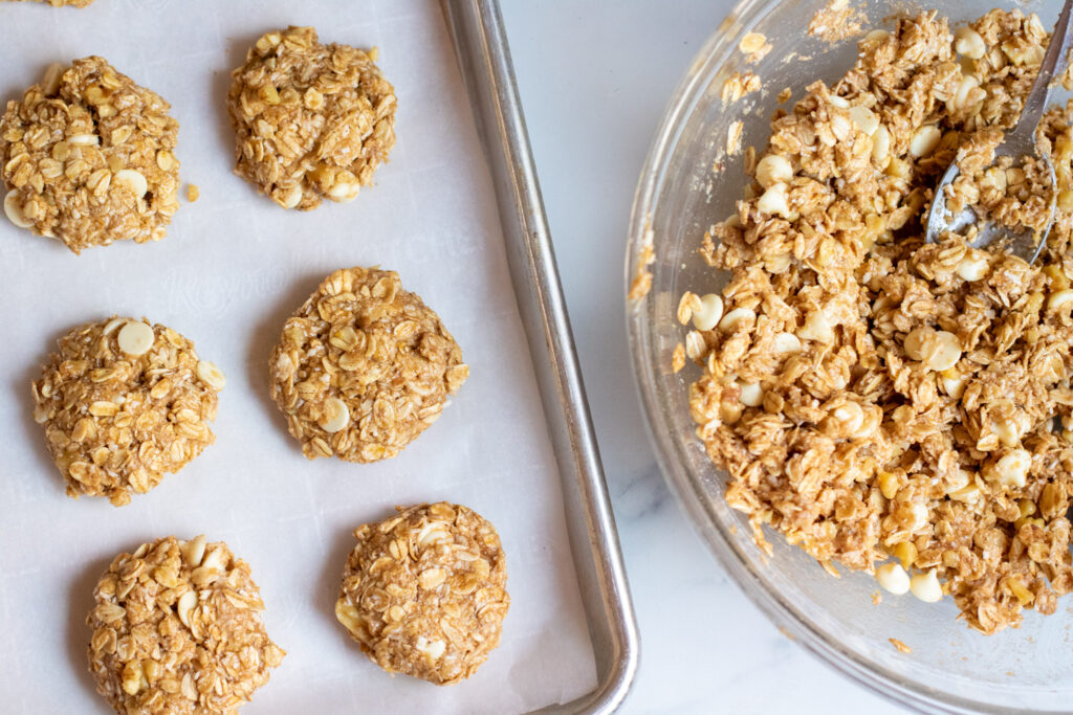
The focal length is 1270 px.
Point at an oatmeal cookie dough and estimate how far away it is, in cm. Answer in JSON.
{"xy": [364, 366], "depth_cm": 38.1}
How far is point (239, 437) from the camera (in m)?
0.396
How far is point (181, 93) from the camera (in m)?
0.396
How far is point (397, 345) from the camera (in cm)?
38.4
